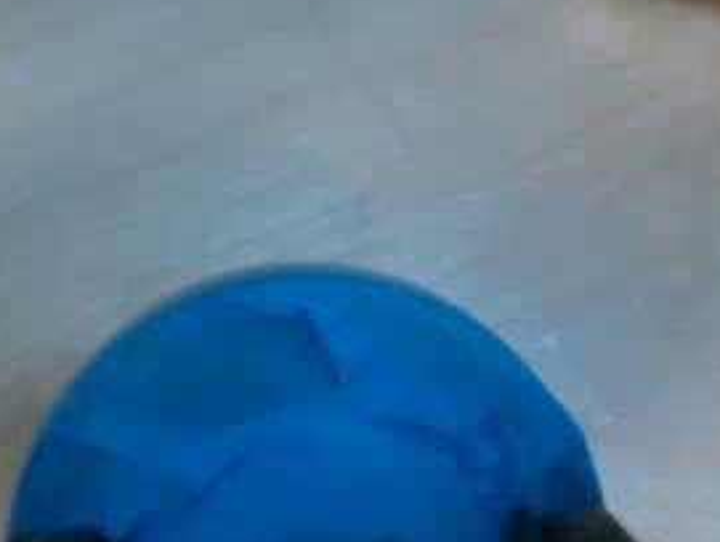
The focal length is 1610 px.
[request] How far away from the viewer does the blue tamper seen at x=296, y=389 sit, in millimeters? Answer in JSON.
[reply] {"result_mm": 122}
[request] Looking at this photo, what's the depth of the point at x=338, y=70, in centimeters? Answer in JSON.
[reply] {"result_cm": 25.8}
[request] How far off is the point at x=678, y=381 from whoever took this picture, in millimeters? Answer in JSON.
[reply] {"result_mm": 261}
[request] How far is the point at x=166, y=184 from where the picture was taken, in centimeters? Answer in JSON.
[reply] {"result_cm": 25.1}
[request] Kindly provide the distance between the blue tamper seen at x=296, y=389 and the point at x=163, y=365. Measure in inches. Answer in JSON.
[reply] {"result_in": 0.4}
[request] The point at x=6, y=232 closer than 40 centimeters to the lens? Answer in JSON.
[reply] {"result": true}
